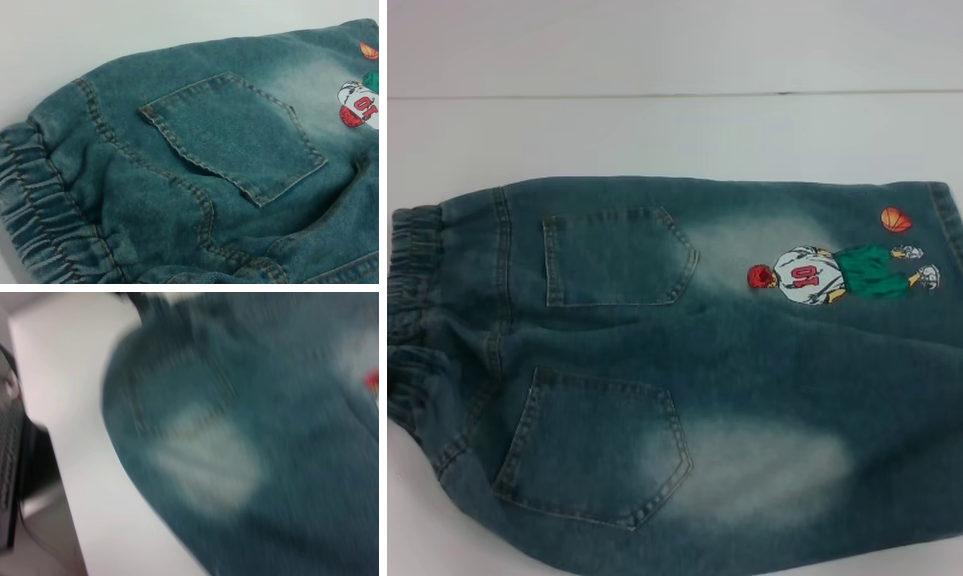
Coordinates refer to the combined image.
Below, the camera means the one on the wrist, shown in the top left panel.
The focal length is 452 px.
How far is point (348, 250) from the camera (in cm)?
32.2
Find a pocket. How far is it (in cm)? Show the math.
Position in the image: (232, 137)
Opposite edges: (175, 91), (304, 178)
Size in pixels = √((304 − 175)² + (178 − 91)²) = 156 px
True size ≈ 11.7 cm
Depth = focal length × true size ÷ size in pixels = 452 × 11.7 ÷ 156 = 33.9 cm
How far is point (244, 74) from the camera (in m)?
0.401
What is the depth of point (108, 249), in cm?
25.1
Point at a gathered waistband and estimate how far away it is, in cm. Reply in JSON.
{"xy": [39, 215], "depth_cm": 24.7}
